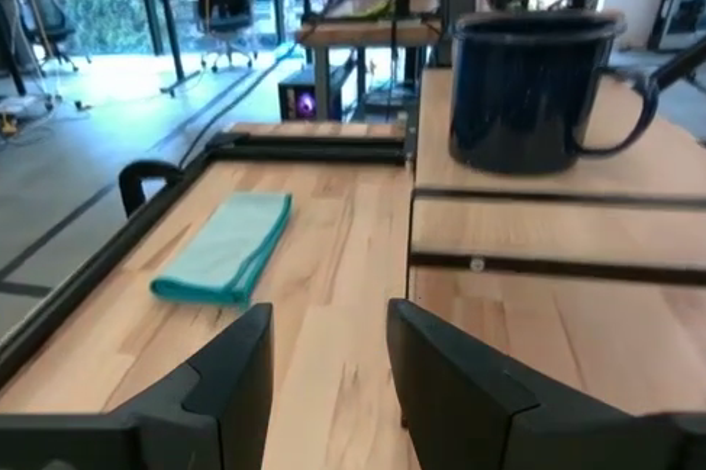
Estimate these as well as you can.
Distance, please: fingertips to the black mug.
Approximately 0.246 m.

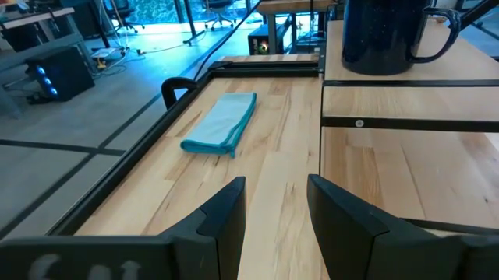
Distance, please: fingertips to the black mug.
Approximately 0.258 m.

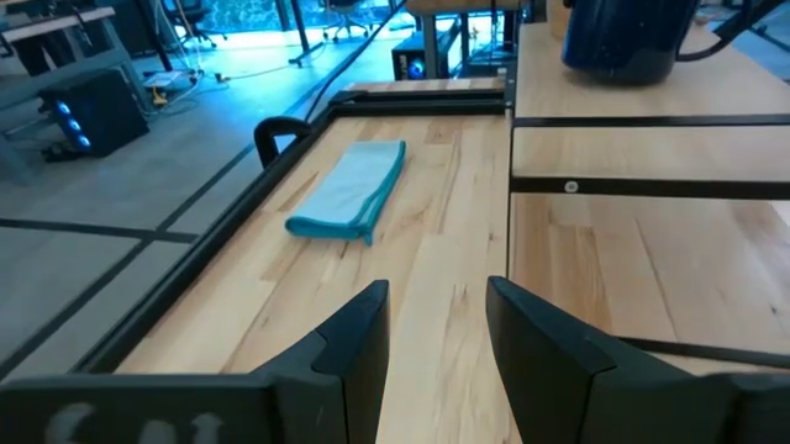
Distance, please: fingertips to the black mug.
Approximately 0.321 m.

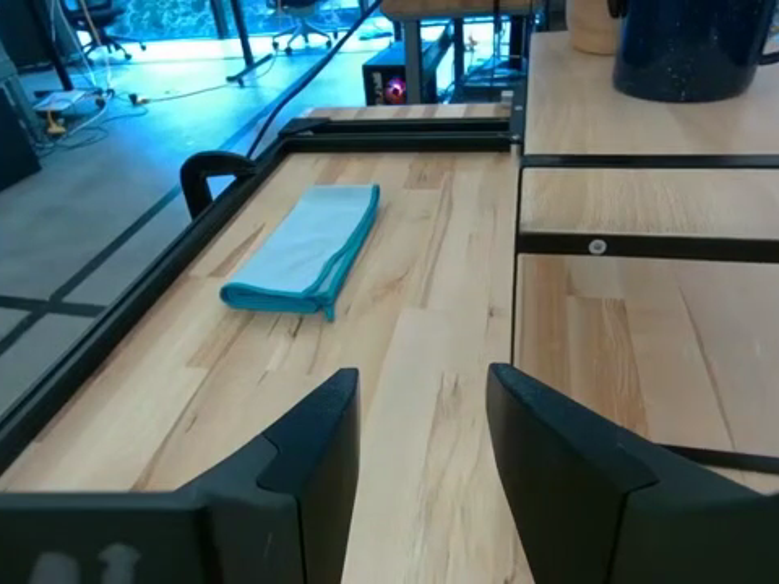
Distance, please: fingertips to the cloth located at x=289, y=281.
Approximately 0.359 m.

